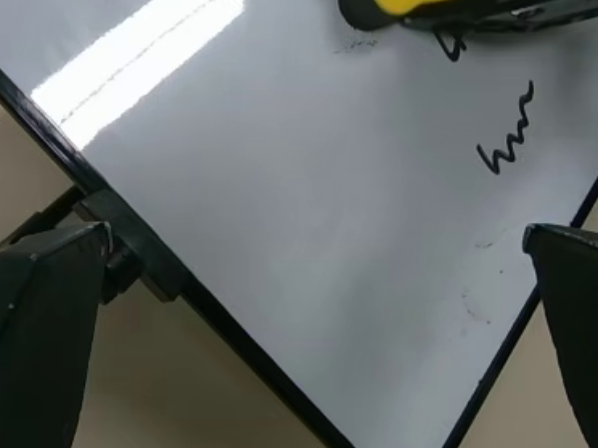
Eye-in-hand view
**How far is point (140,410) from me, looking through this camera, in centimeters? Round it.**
16 centimeters

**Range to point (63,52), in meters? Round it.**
0.12 meters

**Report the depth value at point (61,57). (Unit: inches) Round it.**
5 inches

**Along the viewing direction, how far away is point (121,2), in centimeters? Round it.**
13 centimeters

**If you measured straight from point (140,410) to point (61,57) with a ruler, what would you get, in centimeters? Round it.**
9 centimeters

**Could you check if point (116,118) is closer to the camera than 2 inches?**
No

